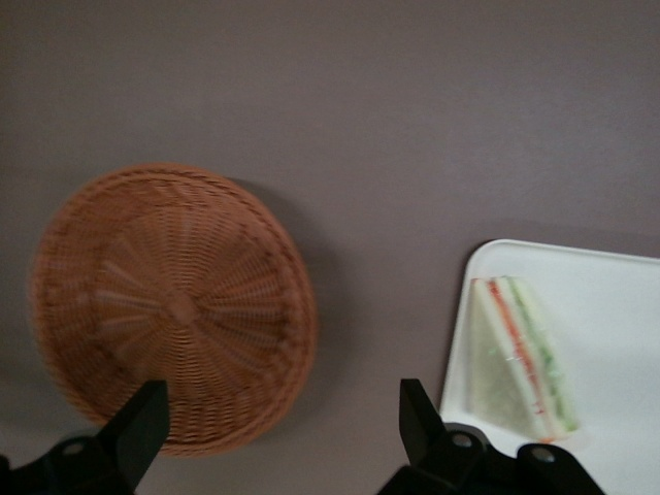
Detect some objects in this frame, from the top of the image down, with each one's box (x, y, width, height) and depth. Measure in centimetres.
brown wicker basket: [32, 163, 285, 293], 42.2 cm
white tray: [440, 239, 220, 256], 38.5 cm
sandwich: [469, 276, 110, 166], 40.1 cm

